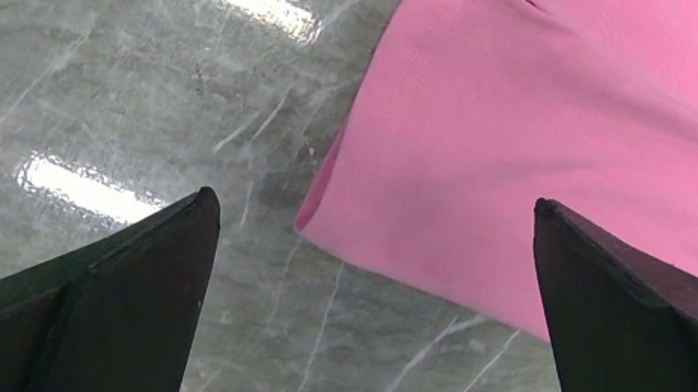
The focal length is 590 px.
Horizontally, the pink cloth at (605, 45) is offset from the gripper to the right.
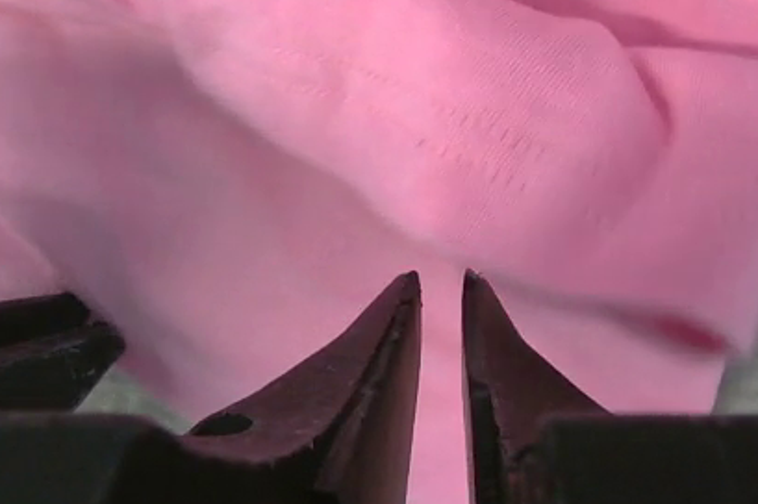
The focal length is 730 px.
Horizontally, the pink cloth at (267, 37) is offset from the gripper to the left.
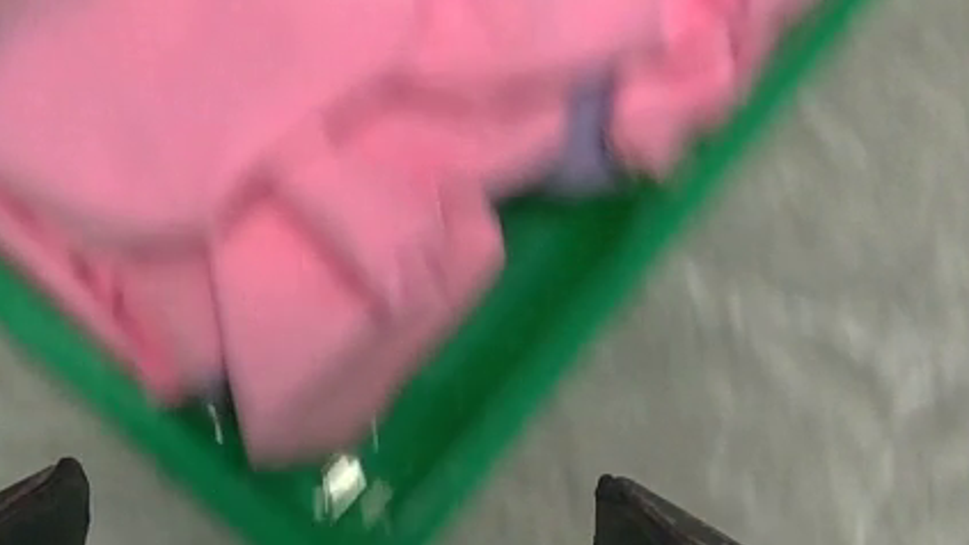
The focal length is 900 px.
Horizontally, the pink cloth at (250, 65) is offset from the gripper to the left.
